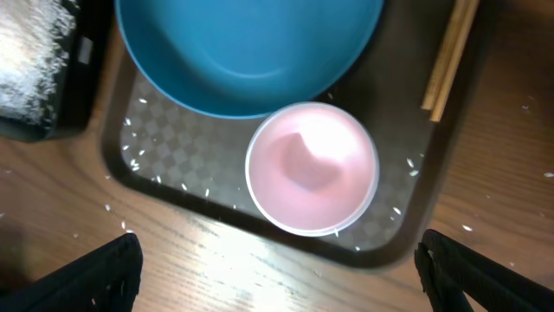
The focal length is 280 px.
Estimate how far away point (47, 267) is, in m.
0.292
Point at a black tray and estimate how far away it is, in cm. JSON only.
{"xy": [187, 146], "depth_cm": 26.4}
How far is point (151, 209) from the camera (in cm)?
27.4
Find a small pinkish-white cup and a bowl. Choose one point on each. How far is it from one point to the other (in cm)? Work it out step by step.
Small pinkish-white cup: pixel (312, 159), depth ~ 24.4 cm
Bowl: pixel (241, 57), depth ~ 25.4 cm
Difference in the image plane ~ 11.2 cm
Depth difference = 25.4 - 24.4 = 1.0 cm
Straight-line distance = sqrt(difference in the image plane**2 + depth difference**2) = sqrt(11.2**2 + 1.0**2) = 11.2 cm
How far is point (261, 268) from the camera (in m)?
0.258
